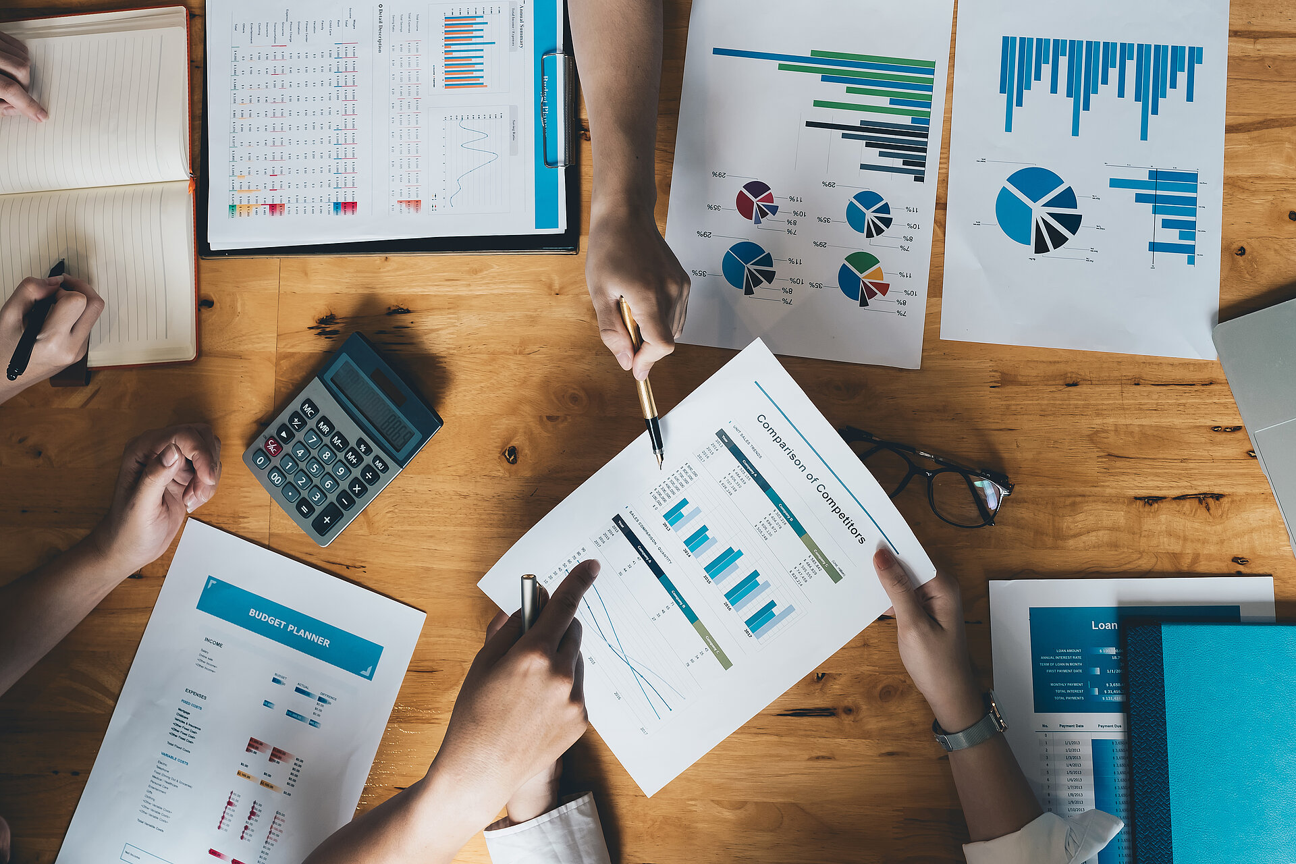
Of the two objects, the black pen at x=644, y=387 and the metal clip on clipboard at x=557, y=108, the larger is the black pen.
Measured across, the calculator at x=340, y=439 comes to 3.9 inches.
The physical length of the eyeglasses at x=941, y=480 comes to roughly 5.3 inches.
